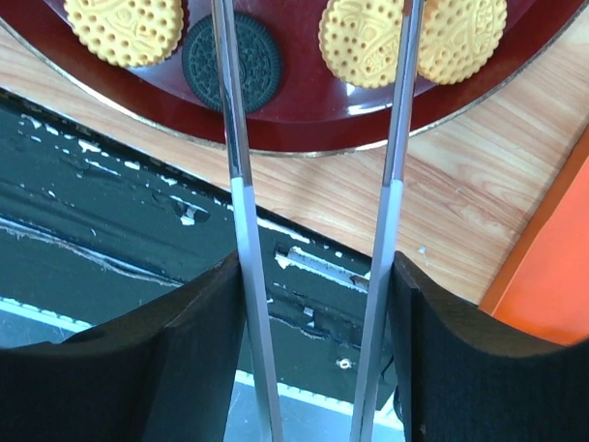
- Which way do you tap the golden cookie at pixel (126, 14), left or right in this view, to open the gap between it and the black cookie at pixel (260, 57)?
= left
- Is the x-value of the black cookie at pixel (260, 57) larger than that of the golden cookie at pixel (126, 14) in the image?
= yes
